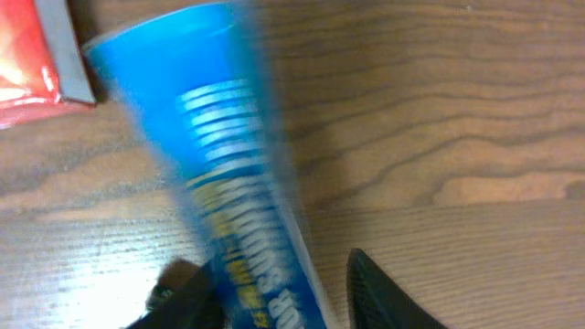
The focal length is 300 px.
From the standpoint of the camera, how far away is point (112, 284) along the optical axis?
15.8 cm

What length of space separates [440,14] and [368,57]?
0.06 m

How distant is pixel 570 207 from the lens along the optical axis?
209mm

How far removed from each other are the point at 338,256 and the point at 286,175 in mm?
59

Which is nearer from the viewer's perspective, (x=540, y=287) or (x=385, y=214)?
(x=385, y=214)

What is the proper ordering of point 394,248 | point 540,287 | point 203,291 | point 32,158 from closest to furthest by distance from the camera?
point 203,291, point 32,158, point 394,248, point 540,287

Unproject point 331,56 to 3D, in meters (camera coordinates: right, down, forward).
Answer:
(0.024, -0.063, 0.173)

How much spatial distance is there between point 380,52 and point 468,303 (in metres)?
0.17

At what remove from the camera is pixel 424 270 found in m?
0.19

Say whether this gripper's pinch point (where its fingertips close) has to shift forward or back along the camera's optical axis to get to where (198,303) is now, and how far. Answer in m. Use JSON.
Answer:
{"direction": "back", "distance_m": 0.026}

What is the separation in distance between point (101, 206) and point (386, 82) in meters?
0.17

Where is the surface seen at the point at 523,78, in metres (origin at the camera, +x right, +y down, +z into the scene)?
(0.157, -0.057, 0.198)

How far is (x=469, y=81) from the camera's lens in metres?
0.19

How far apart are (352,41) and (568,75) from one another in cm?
15.9

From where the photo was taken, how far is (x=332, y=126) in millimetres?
175

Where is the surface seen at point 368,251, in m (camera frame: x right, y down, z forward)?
(0.049, 0.055, 0.183)

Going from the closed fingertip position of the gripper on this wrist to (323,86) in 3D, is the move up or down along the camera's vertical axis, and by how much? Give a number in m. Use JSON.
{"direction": "up", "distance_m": 0.080}

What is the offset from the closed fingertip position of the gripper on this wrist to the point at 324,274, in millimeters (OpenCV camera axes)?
(21, 32, 84)

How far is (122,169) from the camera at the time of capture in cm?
15.6

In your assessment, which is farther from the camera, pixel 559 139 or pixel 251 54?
pixel 559 139

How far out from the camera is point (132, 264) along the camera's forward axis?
15.9 centimetres

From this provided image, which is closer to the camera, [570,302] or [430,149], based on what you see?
[430,149]

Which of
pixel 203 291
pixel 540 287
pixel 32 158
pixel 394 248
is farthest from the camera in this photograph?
pixel 540 287

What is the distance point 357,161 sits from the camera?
0.588 ft

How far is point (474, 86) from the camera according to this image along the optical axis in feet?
0.63

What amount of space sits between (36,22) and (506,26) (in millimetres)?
259

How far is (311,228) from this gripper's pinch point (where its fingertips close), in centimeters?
8.2
